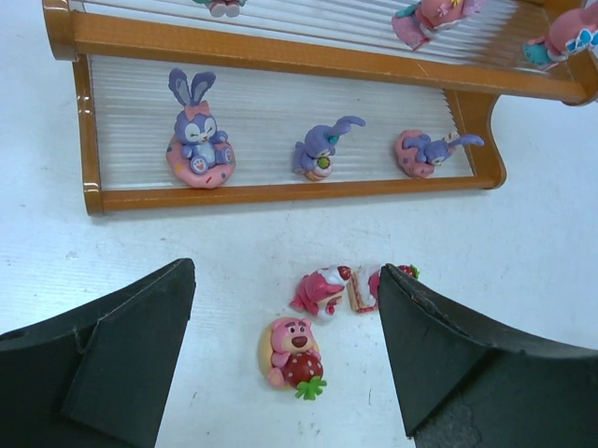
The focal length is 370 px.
Give me the depth of the spot at pixel (333, 67). Report lengths in metres. Digits only.
Answer:
0.244
Camera-to-spot at pixel (360, 391) range? Report lengths in metres. Digits only.
Answer:
0.347
Give me the depth of the spot at pixel (398, 150). Report lengths in metres. Digits only.
Answer:
0.447
